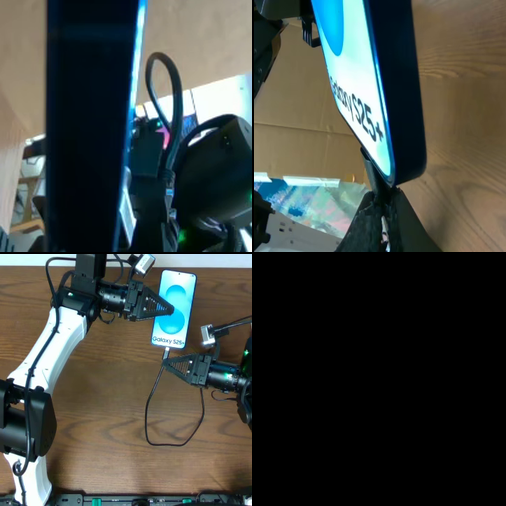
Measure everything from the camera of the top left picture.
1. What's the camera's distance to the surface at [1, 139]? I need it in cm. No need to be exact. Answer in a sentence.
Along the camera's viewing axis, the surface at [1, 139] is 82 cm out.
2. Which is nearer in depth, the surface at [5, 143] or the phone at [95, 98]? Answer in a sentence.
Looking at the surface at [5, 143] and the phone at [95, 98], the camera sits closer to the phone at [95, 98].
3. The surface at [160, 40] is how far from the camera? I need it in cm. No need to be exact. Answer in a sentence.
Looking through the camera, the surface at [160, 40] is about 84 cm away.
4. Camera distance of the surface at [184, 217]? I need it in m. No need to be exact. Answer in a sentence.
Along the camera's viewing axis, the surface at [184, 217] is 0.26 m out.
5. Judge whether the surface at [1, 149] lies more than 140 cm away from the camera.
No.
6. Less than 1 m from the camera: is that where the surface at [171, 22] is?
Yes.
